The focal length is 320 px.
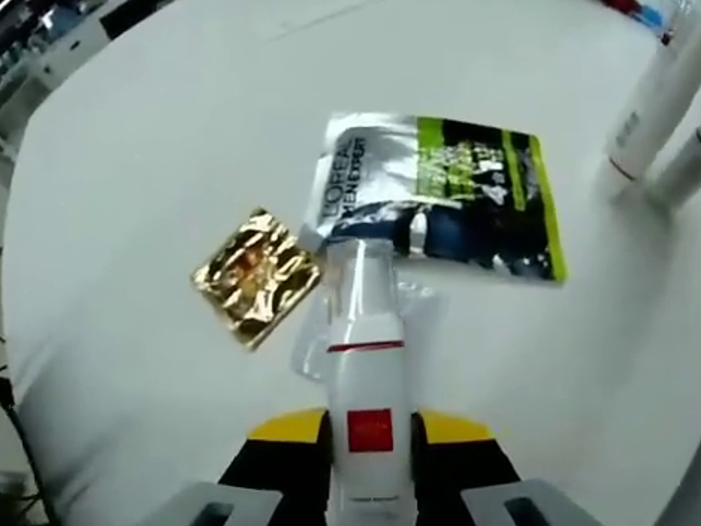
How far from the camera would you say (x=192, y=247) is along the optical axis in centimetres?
19.2

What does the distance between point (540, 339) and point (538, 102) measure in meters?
0.214

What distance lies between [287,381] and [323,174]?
13.1cm

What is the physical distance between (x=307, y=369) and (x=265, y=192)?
0.118 m

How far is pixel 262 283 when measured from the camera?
0.176 meters

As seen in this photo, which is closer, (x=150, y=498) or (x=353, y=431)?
(x=353, y=431)

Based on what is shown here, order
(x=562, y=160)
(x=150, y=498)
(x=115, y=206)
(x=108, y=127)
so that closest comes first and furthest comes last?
(x=150, y=498) → (x=562, y=160) → (x=115, y=206) → (x=108, y=127)

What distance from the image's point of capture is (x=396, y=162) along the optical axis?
0.656ft

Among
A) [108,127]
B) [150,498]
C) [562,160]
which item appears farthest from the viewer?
[108,127]

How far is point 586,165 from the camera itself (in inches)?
7.61

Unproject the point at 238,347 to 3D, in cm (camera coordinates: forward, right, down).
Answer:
(16.3, -6.2, 4.6)

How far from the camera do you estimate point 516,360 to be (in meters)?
0.146

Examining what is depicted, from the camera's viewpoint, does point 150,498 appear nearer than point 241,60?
Yes

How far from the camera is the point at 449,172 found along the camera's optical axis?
19.2 cm

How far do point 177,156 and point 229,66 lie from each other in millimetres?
140

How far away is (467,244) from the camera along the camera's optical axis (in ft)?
0.564

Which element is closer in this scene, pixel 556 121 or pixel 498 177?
pixel 498 177

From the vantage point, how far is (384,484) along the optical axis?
0.090 meters

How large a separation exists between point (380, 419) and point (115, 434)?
18.1 centimetres

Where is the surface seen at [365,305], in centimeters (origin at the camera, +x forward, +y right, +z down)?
(11.4, 0.5, 1.5)

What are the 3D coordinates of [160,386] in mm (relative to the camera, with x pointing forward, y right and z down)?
(156, -115, 74)

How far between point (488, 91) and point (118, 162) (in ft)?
1.168

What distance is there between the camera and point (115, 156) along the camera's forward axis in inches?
9.84
